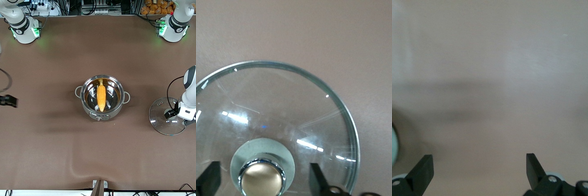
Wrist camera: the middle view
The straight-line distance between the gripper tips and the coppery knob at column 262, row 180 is 0.6 centimeters.
